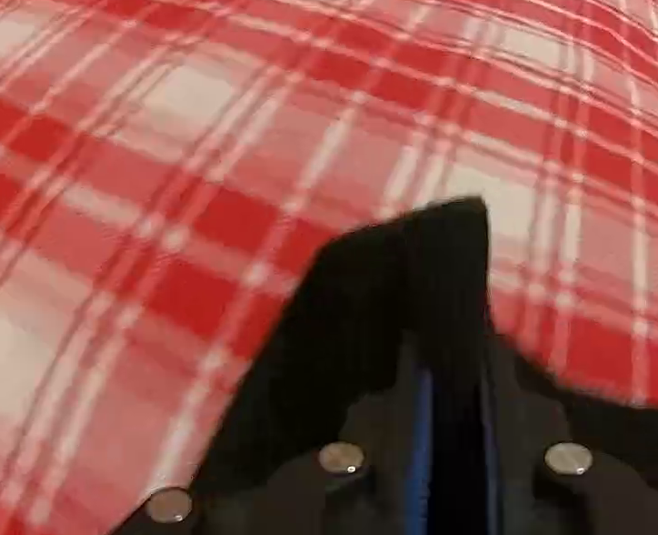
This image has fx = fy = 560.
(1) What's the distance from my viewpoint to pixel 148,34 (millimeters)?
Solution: about 319 millimeters
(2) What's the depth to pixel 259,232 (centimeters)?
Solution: about 23.9 centimeters
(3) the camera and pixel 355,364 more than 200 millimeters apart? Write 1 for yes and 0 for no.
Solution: 0
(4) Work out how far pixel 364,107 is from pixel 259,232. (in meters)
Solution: about 0.101 meters
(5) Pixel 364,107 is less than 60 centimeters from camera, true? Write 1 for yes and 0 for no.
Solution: 1
